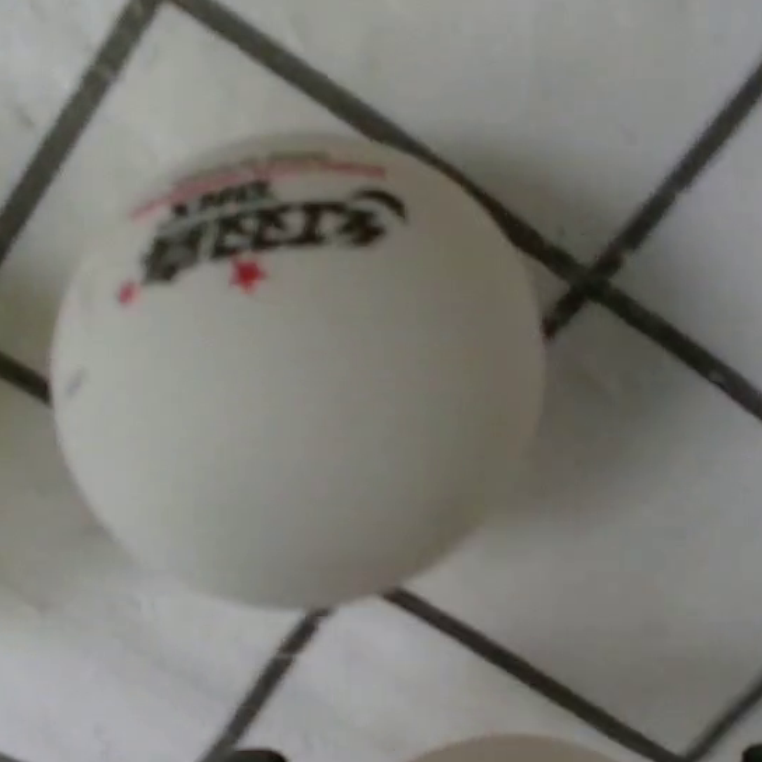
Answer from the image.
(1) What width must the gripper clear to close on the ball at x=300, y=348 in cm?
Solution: 3.8
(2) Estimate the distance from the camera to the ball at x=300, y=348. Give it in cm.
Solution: 8.9
